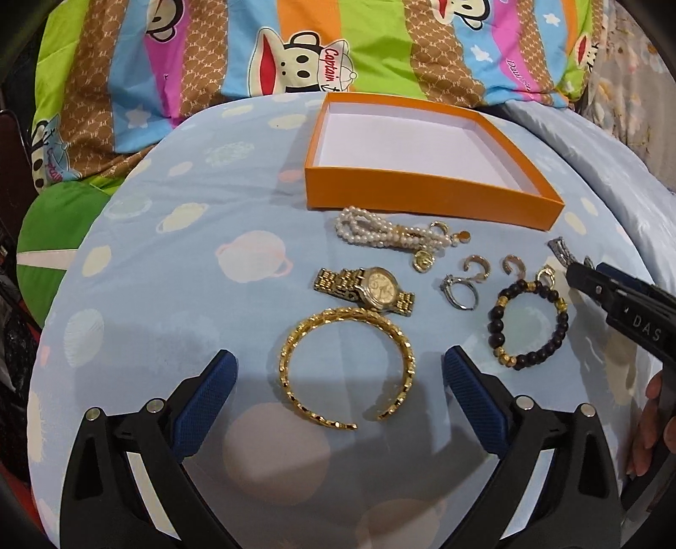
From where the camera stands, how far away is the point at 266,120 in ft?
0.921

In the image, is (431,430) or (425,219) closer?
(431,430)

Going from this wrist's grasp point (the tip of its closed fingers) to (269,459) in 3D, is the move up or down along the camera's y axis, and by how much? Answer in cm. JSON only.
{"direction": "down", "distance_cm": 4.3}

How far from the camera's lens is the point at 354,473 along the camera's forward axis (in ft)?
0.274

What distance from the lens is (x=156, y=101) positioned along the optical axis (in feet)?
1.208

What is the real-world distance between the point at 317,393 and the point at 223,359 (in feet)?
0.141

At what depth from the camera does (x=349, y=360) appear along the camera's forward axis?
114 mm

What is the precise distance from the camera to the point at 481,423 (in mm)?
69

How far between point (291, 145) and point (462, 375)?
9.51 inches

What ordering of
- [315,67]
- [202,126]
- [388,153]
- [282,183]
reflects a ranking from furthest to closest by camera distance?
[315,67] > [202,126] > [388,153] > [282,183]

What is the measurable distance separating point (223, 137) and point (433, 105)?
0.876 ft

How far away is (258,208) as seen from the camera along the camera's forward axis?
17.5 cm

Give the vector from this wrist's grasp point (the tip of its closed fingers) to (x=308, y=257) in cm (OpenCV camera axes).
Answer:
(-1.7, -4.4, 1.9)

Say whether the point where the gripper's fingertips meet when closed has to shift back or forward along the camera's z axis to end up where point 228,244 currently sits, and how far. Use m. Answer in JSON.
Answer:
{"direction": "forward", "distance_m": 0.025}

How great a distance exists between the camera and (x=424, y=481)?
0.079 m

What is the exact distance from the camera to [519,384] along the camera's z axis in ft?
0.334

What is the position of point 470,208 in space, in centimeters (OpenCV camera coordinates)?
(9.5, -4.7, 16.4)

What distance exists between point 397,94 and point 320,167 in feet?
1.385

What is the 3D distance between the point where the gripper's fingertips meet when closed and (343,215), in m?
0.076

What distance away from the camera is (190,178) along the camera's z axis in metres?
0.206

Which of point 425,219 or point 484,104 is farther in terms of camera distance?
point 484,104

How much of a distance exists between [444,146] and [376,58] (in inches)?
13.73

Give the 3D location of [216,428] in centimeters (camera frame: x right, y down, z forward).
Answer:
(-5.4, 6.9, 9.2)

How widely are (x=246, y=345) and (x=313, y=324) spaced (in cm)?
3.5

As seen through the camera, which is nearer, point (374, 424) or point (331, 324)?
point (374, 424)

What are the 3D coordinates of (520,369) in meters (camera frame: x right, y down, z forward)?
(0.097, 0.051, 0.106)

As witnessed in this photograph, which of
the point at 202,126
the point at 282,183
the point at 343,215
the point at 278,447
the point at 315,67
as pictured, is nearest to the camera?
the point at 278,447
